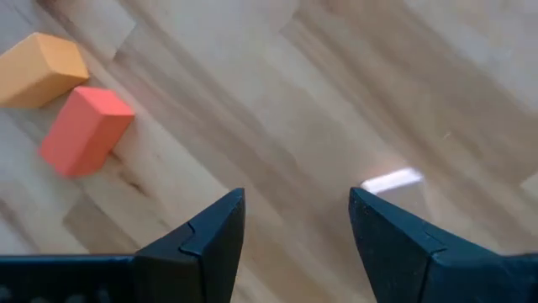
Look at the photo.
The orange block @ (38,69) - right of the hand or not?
No
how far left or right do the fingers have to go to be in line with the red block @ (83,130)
13.9 cm to the left
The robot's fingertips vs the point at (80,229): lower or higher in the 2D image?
Higher
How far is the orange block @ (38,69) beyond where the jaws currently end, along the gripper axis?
9.7 cm
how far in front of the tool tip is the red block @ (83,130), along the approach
7.9 cm
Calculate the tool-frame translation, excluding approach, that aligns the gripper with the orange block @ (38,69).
17.3 cm to the left / 4.3 cm up
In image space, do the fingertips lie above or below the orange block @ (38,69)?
Below
